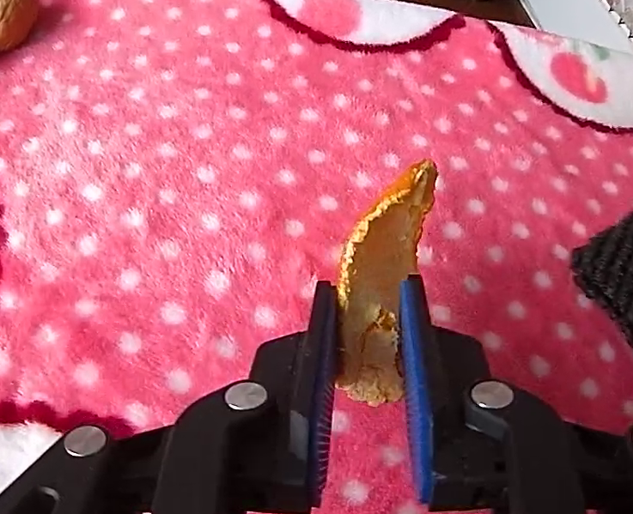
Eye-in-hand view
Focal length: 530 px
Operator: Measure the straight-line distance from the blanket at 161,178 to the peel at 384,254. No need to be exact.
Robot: 9 centimeters
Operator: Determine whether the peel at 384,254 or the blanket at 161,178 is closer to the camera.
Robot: The peel
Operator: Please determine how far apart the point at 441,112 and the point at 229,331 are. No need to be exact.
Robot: 13 centimeters
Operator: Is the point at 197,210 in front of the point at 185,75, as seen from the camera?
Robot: Yes
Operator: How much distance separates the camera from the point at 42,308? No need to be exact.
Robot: 15 centimeters
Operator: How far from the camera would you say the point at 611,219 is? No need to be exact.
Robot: 20 centimeters
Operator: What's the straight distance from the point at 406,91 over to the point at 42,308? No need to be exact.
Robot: 17 centimeters
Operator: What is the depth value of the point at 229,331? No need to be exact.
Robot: 16 centimeters
